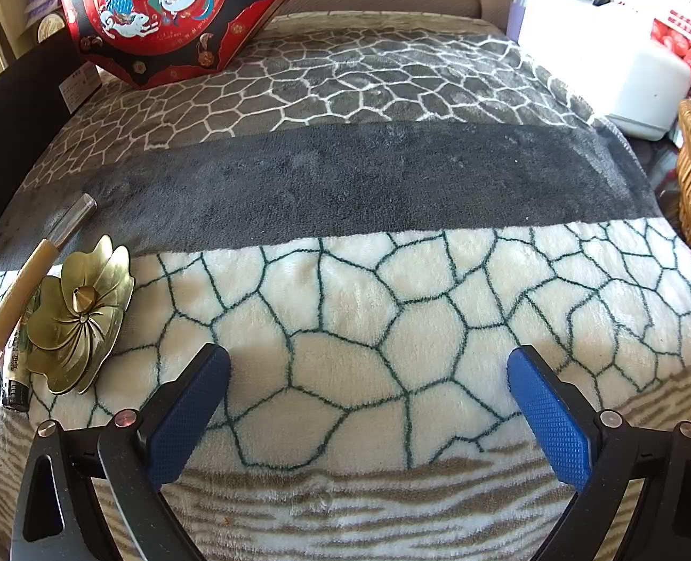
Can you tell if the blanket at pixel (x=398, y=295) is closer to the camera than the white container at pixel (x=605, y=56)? yes
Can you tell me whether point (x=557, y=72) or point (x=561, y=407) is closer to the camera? point (x=561, y=407)
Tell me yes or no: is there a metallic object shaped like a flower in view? Yes, there is.
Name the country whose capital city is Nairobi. Nairobi is the capital of Kenya.
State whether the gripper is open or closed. The gripper is open.
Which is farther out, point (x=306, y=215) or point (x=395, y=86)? point (x=395, y=86)
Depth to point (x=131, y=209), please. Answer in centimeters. about 16.3 centimeters
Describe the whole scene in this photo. A gripper with two blue-padded fingers reaches over a soft blanket patterned with animal-like prints in white, grey and brown. A gold-coloured flower-shaped ornament lies on the left beside some stick-like items, and a red and black decorated box sits at the back. A white container and part of a woven basket are visible on the right.
